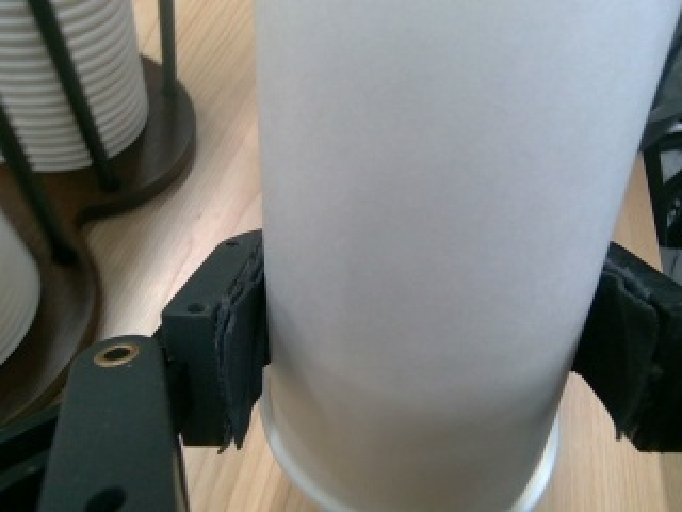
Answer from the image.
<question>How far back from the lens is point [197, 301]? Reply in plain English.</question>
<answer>Measured from the camera, point [197, 301] is 7.4cm away.</answer>
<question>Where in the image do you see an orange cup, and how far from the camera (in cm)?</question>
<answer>I can't answer that: there isn't an orange cup in the photo.</answer>
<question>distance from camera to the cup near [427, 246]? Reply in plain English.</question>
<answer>In camera coordinates, the cup near [427, 246] has a depth of 6.0cm.</answer>
